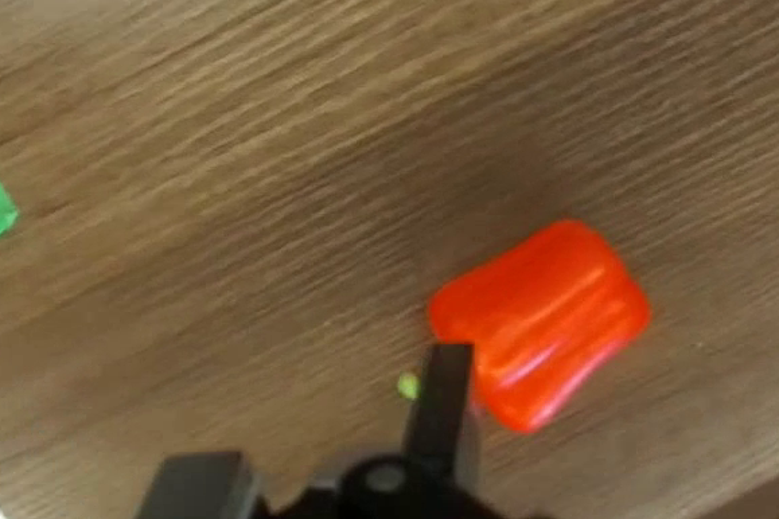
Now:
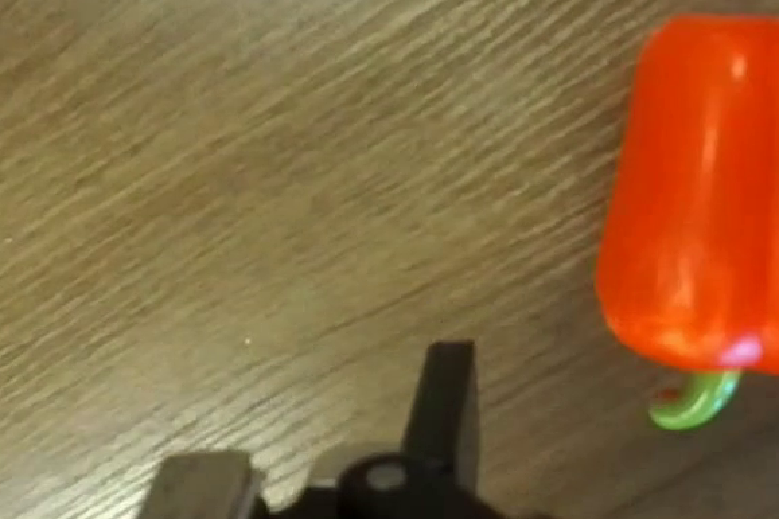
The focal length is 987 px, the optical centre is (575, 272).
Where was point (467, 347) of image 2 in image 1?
on the gripper
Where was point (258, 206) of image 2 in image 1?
[720, 260]
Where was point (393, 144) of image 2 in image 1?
out of view
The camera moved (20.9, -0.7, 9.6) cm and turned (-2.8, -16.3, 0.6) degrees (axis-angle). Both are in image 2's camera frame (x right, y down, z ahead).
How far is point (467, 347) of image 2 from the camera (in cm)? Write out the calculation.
In image 1: it moves with the camera, so can't triangulate
Depth by eye ~ 15.1 cm
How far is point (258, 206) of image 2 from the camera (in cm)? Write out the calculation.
In image 1: (720, 260)
Lens distortion: small
Without the rotation = (720, 260) rotated by (2.8, 16.3, -0.6) degrees = (1028, 205)
Shift in x = 1028 - 258 = 770 px
Pixels from centre = 1028 - 575 = 453 px
Depth = (focal length * move right - pixels from centre * move ahead) / shift = (987 * 20.9 - 453 * 9.6) / 770 = (20628.3 - 4348.8) / 770 = 16279.5 / 770 = 21.1 cm
